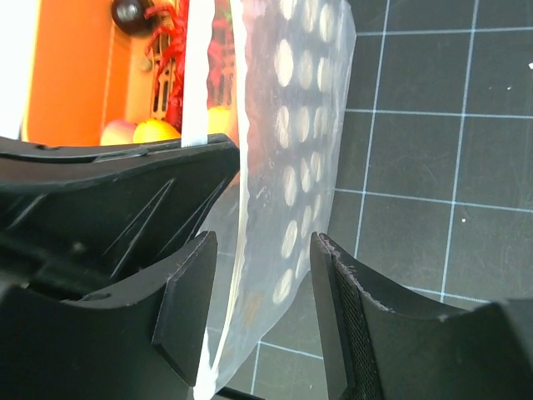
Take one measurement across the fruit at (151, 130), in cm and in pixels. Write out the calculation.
Real size ≈ 4.9 cm
Edge pixels: (134, 132), (174, 128)
Size in the image = sqrt((174 - 134)^2 + (132 - 128)^2) = 40 px
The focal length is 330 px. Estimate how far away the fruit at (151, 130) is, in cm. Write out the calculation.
Depth = focal length * real size / size in the image = 330 * 4.9 / 40 = 40.4 cm
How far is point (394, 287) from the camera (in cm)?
8.8
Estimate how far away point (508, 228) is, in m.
0.366
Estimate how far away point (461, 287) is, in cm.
37.4
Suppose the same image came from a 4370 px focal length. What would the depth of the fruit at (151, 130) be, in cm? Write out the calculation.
Depth = focal length * real size / size in the image = 4370 * 4.9 / 40 = 535.3 cm
